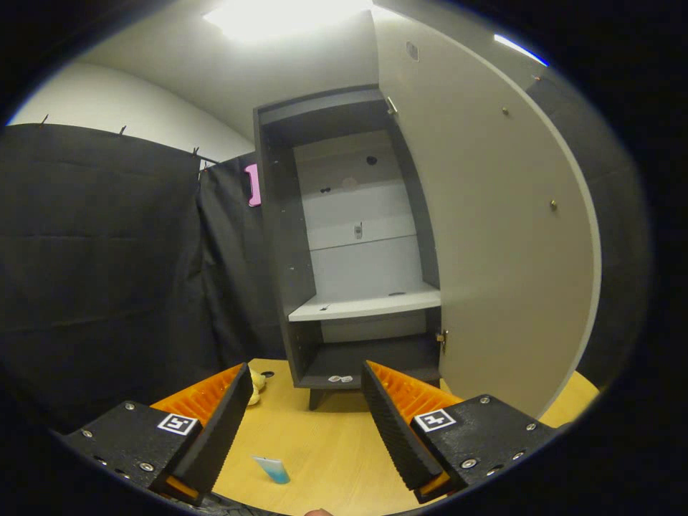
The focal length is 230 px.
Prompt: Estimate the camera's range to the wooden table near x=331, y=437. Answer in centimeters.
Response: 36.9 cm

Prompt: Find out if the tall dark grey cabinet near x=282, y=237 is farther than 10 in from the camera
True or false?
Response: true

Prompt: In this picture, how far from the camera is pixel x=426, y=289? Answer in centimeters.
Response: 58.1 cm

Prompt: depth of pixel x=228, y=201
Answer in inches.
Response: 45.3 in

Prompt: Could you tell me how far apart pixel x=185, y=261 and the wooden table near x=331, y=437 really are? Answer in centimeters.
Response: 106.6 cm

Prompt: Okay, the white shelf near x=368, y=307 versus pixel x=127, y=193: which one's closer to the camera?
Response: the white shelf near x=368, y=307

